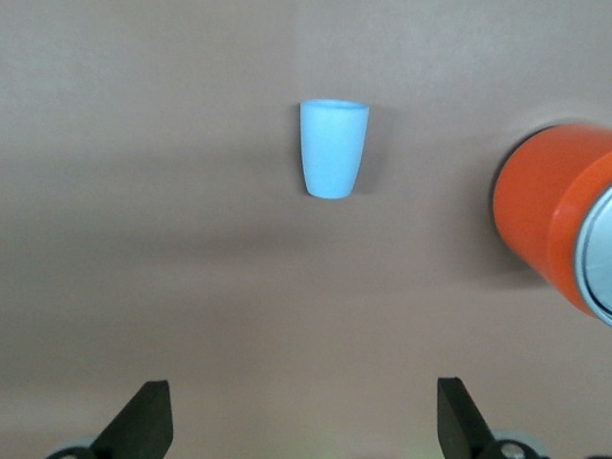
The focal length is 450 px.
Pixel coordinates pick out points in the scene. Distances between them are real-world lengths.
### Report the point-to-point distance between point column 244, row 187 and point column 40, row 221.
As the crow flies, point column 244, row 187 to point column 40, row 221 is 0.284 metres.

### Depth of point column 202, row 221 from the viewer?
The distance between the lens and point column 202, row 221 is 0.607 metres.

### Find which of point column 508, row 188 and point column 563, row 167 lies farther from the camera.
From the camera's viewpoint, the farther of point column 508, row 188 and point column 563, row 167 is point column 508, row 188.

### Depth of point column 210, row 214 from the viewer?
Looking through the camera, point column 210, row 214 is about 0.603 metres away.

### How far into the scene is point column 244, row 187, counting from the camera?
The distance from the camera to point column 244, row 187 comes out to 0.588 metres.

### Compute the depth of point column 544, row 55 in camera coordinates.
Along the camera's viewing axis, point column 544, row 55 is 0.505 metres out.

